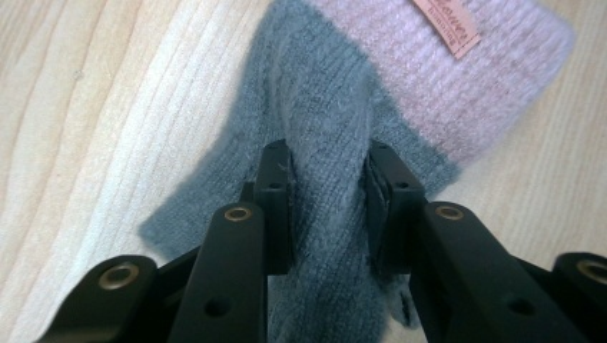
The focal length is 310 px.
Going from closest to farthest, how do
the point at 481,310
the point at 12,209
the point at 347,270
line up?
the point at 481,310
the point at 347,270
the point at 12,209

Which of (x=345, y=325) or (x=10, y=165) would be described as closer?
(x=345, y=325)

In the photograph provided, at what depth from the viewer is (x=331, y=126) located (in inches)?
3.42

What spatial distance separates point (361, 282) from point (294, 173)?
0.035 meters

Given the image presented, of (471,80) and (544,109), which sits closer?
(471,80)

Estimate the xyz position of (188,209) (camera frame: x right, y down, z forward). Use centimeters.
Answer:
(-4.1, 1.3, 11.1)

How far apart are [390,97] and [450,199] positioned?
50mm

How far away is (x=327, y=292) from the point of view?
0.269 ft

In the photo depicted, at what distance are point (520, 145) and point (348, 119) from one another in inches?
3.31

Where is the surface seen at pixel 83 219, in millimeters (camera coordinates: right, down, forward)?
(-83, 18, 116)

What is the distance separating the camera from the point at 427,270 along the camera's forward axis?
6.8 cm

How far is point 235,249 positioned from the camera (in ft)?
0.203

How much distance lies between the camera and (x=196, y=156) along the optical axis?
0.397 feet

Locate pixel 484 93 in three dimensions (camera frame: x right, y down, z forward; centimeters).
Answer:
(5.4, -2.3, 9.2)

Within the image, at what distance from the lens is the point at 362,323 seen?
0.084m

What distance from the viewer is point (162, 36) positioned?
5.05 inches

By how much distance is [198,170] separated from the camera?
119 mm

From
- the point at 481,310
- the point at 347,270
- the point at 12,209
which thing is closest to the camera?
the point at 481,310

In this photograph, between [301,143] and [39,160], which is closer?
[301,143]

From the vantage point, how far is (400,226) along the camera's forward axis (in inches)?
2.98

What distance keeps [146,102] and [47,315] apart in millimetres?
86

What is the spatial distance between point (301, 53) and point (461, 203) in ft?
0.273

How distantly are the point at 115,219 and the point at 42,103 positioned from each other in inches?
2.22
